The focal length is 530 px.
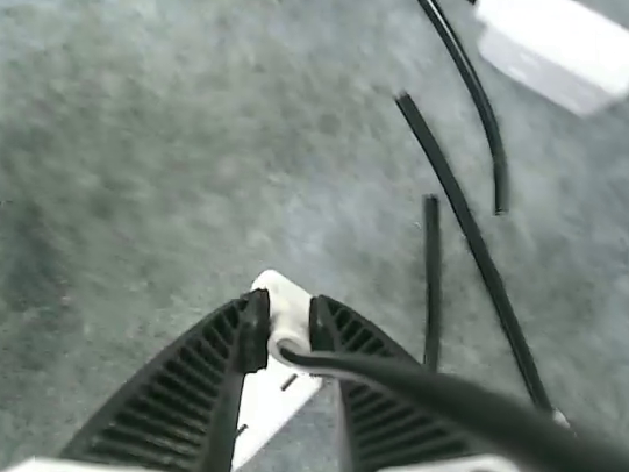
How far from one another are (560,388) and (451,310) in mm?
49

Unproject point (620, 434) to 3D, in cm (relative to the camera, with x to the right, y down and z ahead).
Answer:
(11.3, 7.3, 19.9)

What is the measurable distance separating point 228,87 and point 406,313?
11.1 cm

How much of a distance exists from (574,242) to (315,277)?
9.7 centimetres

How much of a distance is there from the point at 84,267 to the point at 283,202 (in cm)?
7.7

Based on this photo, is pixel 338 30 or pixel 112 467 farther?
pixel 338 30

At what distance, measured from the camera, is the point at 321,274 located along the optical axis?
19.6cm

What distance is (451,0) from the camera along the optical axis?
7.84 inches

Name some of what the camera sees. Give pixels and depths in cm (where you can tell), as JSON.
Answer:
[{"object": "white rectangular outlet block", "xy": [563, 43], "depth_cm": 17.2}, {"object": "small white plastic two-prong plug", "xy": [269, 394]}]

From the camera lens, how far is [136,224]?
0.650ft

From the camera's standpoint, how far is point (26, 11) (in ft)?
0.671

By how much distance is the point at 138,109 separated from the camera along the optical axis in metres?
0.203

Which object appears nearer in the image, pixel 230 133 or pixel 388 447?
pixel 388 447

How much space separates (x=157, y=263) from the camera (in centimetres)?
19.7

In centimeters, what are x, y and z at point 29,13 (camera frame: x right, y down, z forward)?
(-11.2, -8.7, 20.4)

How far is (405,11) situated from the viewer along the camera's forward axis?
0.656 feet

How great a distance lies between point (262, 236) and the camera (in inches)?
7.95

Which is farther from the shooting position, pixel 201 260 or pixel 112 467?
pixel 201 260
